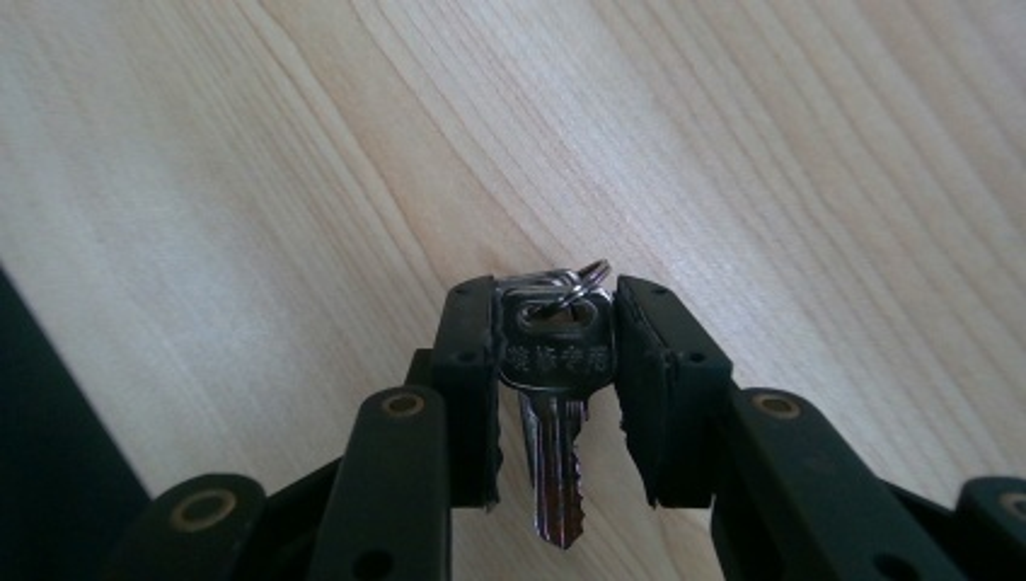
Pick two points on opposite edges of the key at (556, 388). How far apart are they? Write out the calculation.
Physical size ≈ 4.5 cm
Edge pixels: (556, 284), (556, 545)
Size in the image = 545 - 284 = 261 px
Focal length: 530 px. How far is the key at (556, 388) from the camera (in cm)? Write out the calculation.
Distance from the camera = focal length × physical size / size in the image = 530 × 4.5 / 261 = 9.1 cm
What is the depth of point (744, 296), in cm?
12.6
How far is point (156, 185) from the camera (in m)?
0.128
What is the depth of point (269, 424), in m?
0.126
